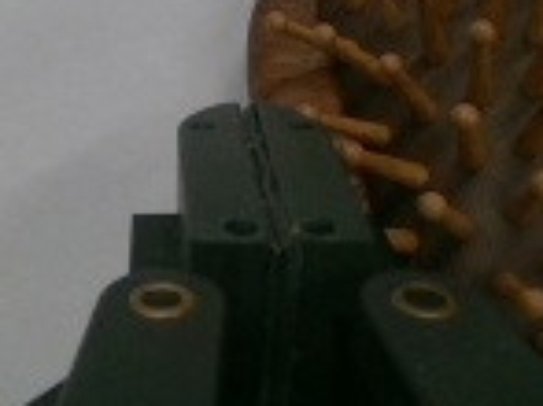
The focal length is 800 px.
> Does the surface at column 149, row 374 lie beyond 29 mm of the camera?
yes
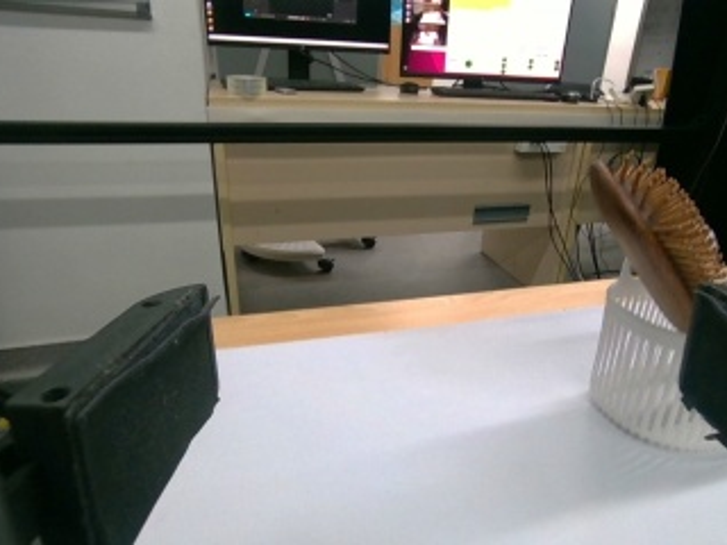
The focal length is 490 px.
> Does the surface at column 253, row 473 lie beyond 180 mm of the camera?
yes
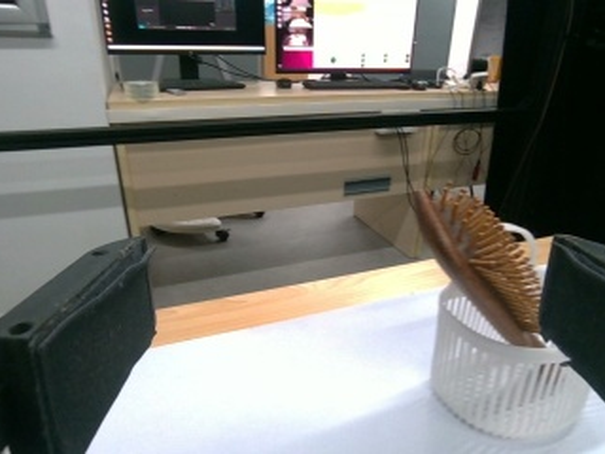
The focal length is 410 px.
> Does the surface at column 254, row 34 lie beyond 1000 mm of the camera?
yes
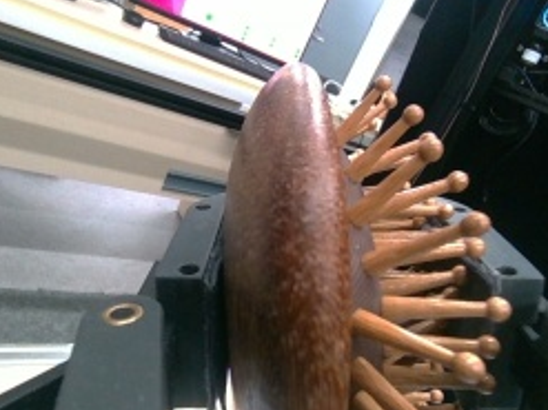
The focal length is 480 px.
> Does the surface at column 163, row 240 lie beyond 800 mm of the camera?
yes
